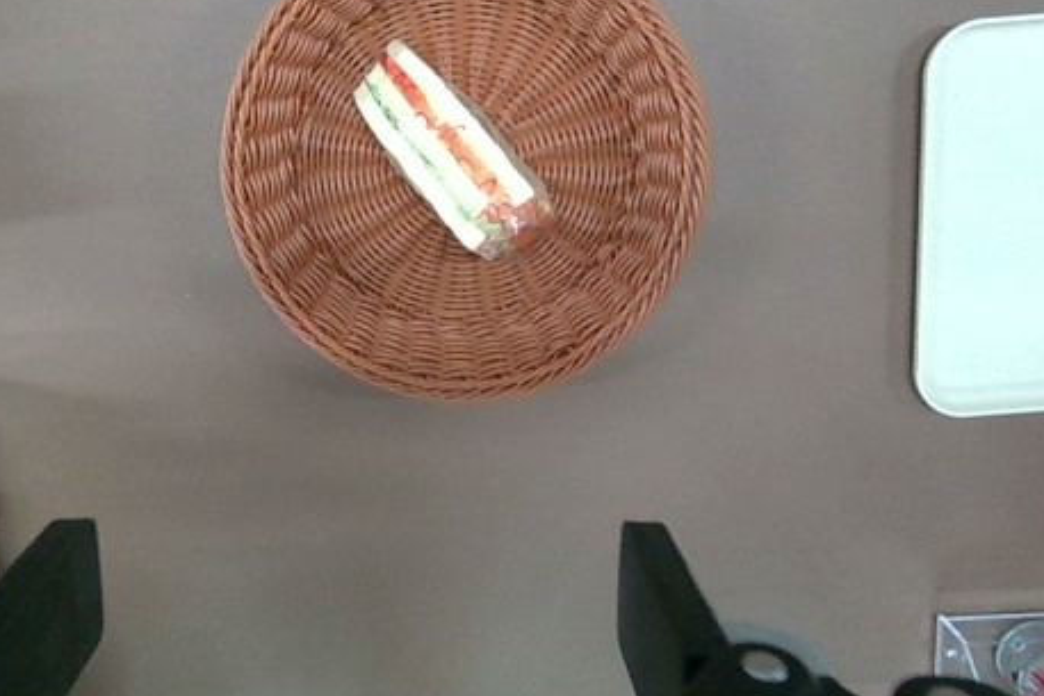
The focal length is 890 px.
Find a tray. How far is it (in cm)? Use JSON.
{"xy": [1036, 204], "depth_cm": 57.7}
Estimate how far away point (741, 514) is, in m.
0.630
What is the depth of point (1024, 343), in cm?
59.6
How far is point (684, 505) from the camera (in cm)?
63.0
